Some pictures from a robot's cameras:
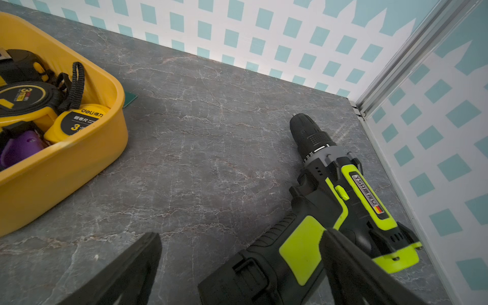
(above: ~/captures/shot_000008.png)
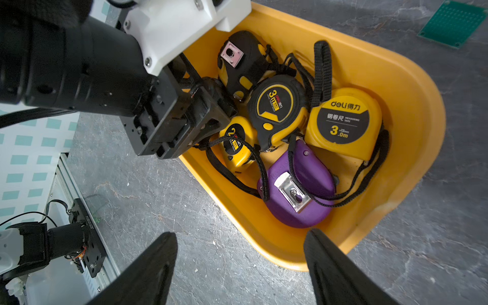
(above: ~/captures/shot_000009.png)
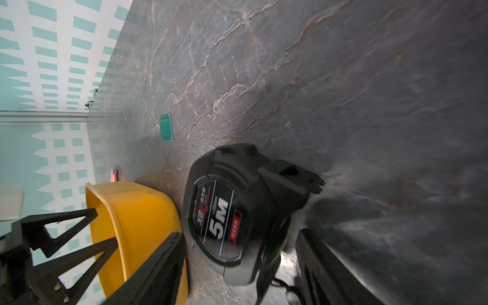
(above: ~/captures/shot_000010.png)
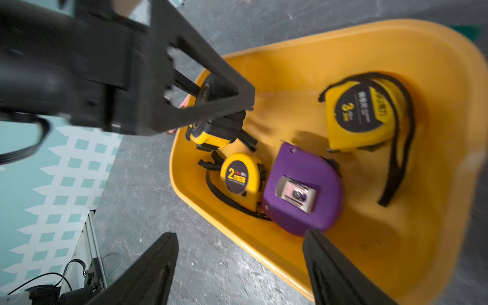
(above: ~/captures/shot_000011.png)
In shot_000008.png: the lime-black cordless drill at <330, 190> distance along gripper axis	8 centimetres
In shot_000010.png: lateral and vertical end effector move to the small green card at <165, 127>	9 centimetres to the left and 1 centimetre up
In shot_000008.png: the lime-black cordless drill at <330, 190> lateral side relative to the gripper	right
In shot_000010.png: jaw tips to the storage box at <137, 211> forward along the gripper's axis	7 centimetres
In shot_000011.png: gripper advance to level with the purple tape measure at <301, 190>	5 centimetres
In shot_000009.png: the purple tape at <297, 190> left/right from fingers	5 centimetres to the right
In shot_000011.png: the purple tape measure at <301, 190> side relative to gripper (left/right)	right
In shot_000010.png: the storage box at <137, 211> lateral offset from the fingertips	11 centimetres to the left
